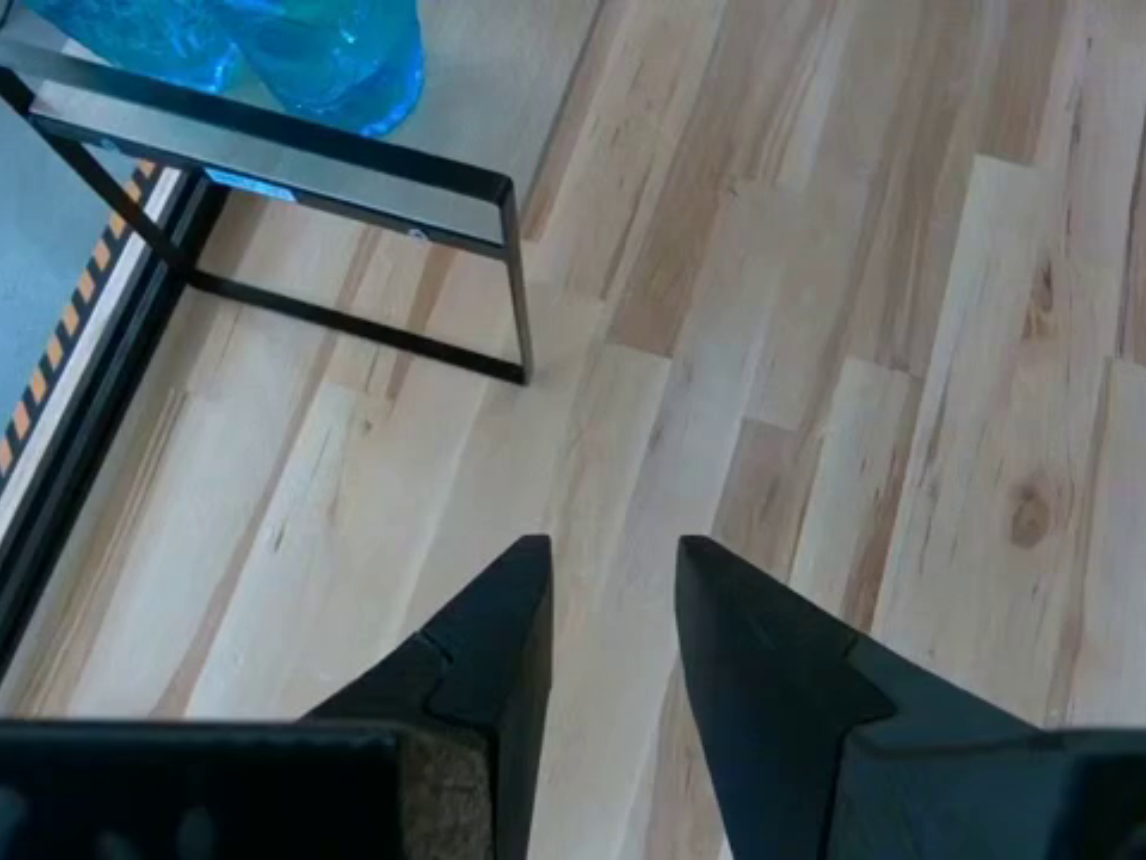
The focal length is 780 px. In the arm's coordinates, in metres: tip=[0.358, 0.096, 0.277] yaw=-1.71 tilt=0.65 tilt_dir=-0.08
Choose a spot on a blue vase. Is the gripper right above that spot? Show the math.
Blue vase: pixel (328, 48)
Where the gripper would land: (608, 645)
Gap right in the image: about -0.084 m
Gap up in the image: about 0.172 m
Image right, in the arm's axes = (cos(yaw), sin(yaw)) = (cos(-1.71), sin(-1.71)) = (-0.139, -0.990)
Image up, in the arm's axes = (-sin(yaw), cos(yaw)) = (0.990, -0.139)
Move = gap right * image right + gap up * image up = -0.084 * (-0.139, -0.990) + 0.172 * (0.990, -0.139) = (0.182, 0.059) m
Goal = tip + move = (0.358, 0.096) + (0.182, 0.059) = (0.540, 0.155) m
Distance to move = sqrt(0.182^2 + 0.059^2) = 0.191 m
Lined up (within 0.02 m)? 0.191 >= 0.02, so no
